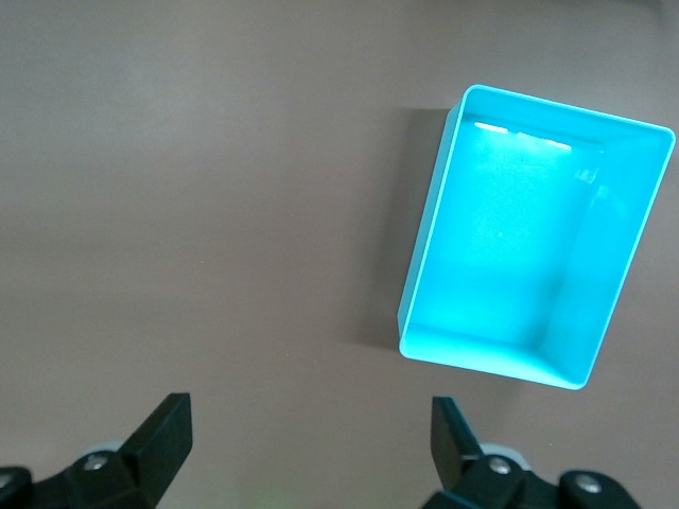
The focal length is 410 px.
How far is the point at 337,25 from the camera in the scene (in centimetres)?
51.4

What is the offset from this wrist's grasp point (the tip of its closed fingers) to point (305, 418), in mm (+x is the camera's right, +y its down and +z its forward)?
(-46, 188, 460)

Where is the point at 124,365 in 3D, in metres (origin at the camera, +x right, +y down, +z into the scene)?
(-0.323, 0.162, 0.606)

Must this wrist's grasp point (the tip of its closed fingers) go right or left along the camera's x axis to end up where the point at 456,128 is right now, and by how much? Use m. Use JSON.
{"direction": "right", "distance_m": 0.138}

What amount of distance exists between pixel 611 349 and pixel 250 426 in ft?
1.815

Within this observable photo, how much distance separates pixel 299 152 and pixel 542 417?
0.536 metres

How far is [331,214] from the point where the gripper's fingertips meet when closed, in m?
0.415

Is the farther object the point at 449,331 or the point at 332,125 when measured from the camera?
the point at 449,331

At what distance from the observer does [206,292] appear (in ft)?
1.914

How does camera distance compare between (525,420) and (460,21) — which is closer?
(460,21)

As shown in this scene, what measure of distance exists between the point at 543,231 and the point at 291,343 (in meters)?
0.391

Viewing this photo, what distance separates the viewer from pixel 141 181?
0.552 m

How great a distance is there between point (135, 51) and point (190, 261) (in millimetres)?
279

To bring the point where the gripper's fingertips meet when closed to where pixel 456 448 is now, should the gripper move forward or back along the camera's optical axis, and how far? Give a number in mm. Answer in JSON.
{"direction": "back", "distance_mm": 49}

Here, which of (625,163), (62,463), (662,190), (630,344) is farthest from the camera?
(62,463)

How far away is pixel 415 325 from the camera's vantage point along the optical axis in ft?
1.956

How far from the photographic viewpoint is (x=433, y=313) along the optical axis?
594mm

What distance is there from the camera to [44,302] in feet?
1.919

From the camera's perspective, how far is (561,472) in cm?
64.3

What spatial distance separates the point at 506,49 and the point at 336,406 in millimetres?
548

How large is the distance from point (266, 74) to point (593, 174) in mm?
456

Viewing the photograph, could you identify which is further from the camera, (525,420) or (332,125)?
(525,420)

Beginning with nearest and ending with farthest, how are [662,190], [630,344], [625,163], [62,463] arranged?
[625,163]
[662,190]
[630,344]
[62,463]

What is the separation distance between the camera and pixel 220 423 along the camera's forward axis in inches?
24.62

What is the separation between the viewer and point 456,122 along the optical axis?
45.7 cm

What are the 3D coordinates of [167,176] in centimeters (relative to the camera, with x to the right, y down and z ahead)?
(-23.5, -10.7, 55.0)

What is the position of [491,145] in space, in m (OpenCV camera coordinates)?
(0.200, -0.148, 0.546)
